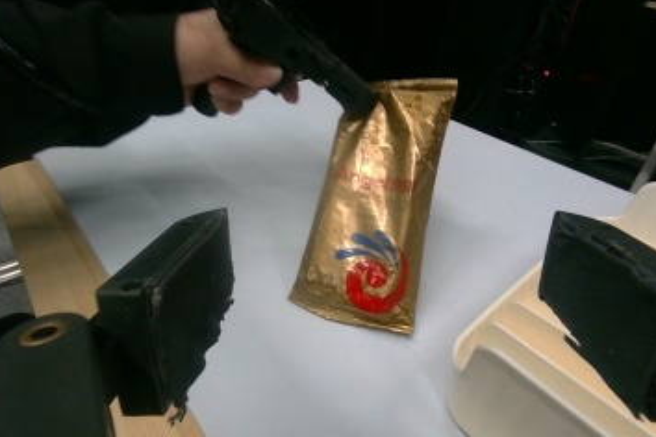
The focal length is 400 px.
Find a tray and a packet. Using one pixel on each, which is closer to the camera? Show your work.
Tray: pixel (530, 391), depth ≈ 17.2 cm
Packet: pixel (358, 274), depth ≈ 29.9 cm
Depths: 17.2 < 29.9
Closer to the camera: tray
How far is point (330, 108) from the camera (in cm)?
62.9
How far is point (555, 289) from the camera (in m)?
0.091
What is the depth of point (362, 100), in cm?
31.3
